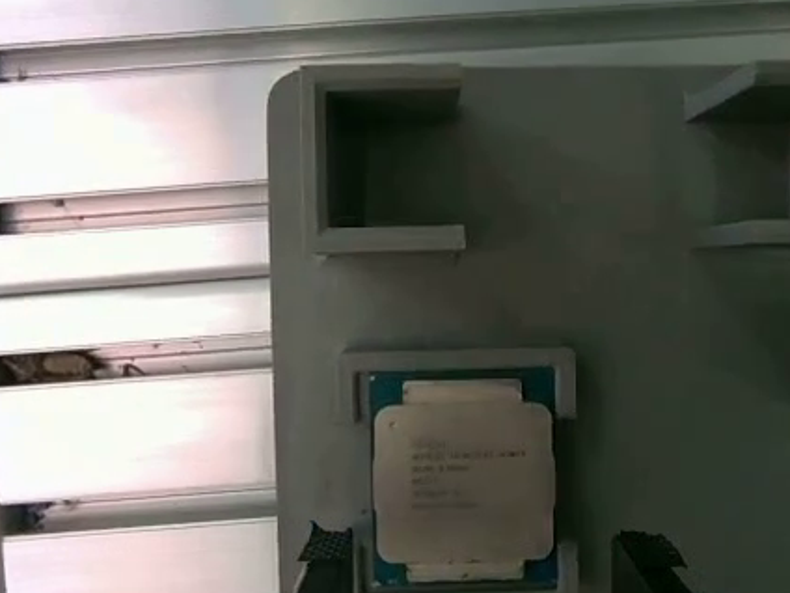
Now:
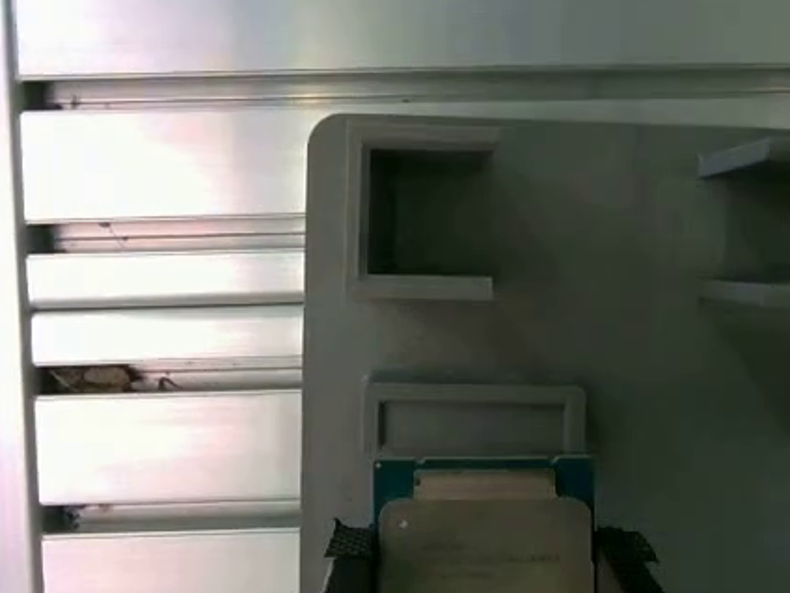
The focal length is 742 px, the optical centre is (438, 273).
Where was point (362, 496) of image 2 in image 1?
[340, 480]
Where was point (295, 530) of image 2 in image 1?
[273, 520]
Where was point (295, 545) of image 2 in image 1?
[273, 535]
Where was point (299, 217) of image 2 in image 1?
[264, 183]
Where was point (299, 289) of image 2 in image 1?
[266, 260]
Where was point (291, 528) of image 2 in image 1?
[269, 518]
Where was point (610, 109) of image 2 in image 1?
[588, 54]
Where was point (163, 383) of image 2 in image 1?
[127, 369]
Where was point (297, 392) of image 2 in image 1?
[268, 372]
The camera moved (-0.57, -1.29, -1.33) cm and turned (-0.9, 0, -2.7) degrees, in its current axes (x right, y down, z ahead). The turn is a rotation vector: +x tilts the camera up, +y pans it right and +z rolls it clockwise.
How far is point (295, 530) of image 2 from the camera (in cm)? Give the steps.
Match in image 1: (273, 520)
Lens distortion: small
Without the rotation = (273, 520) rotated by (0.9, 0, 2.7) degrees = (263, 499)
Shift in x = 263 - 295 = -32 px
Pixels from centre = 263 - 438 = -175 px
Depth = (focal length × move right - pixels from centre × move ahead) / shift = (742 × (-0.57) - (-175) × (-1.33)) / (-32) = (-422.94 - 232.75) / (-32) = -655.69 / (-32) = 20.5 cm
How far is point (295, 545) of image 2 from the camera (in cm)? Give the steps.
Match in image 1: (273, 535)
Lens distortion: small
Without the rotation = (273, 535) rotated by (0.9, 0, 2.7) degrees = (262, 514)
Shift in x = 262 - 295 = -33 px
Pixels from centre = 262 - 438 = -176 px
Depth = (focal length × move right - pixels from centre × move ahead) / shift = (742 × (-0.57) - (-176) × (-1.33)) / (-33) = (-422.94 - 234.08) / (-33) = -657.02 / (-33) = 19.9 cm
